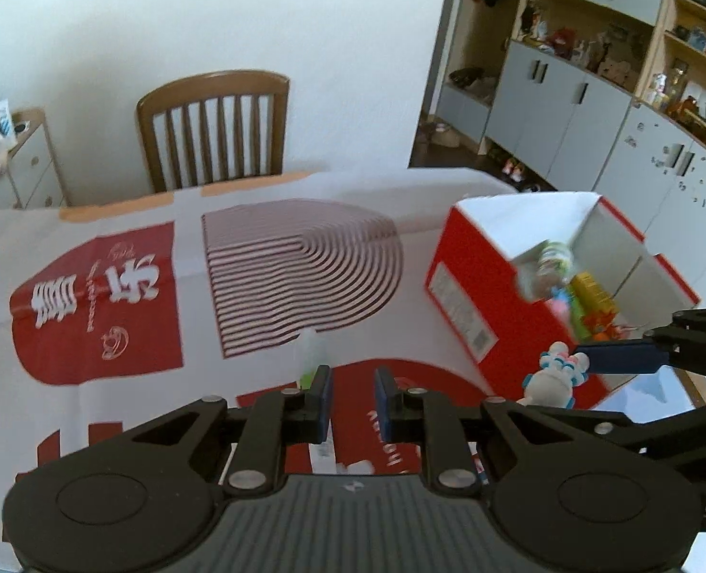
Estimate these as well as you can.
How much extra distance from the camera does the brown slat-backed wooden chair near x=213, y=128 have compared with the plain white wall near x=213, y=23 (centimetres)? Tell me briefly.
Depth difference is 23.3 cm.

Under 19 cm from the camera, the spot at x=613, y=250? Yes or no?
No

Tell me if the spot at x=227, y=336 is beyond 18 cm from the camera. Yes or no?
Yes

So which is further, the spot at x=606, y=188 or the spot at x=462, y=9? Tell me briefly.
The spot at x=462, y=9 is more distant.

